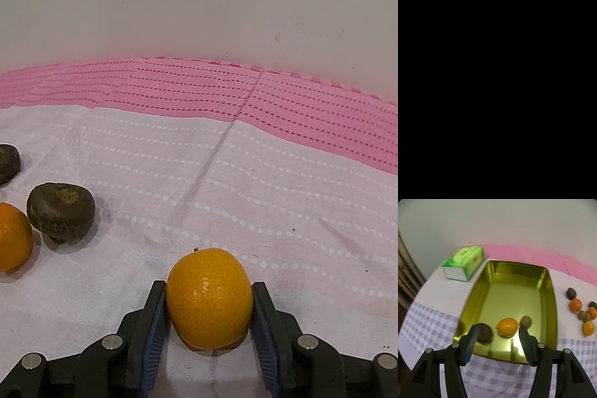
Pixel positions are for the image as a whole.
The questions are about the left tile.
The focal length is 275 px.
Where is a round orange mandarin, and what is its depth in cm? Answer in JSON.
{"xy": [209, 296], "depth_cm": 9.6}
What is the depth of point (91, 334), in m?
0.11
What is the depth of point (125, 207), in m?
0.16
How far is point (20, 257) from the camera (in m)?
0.12
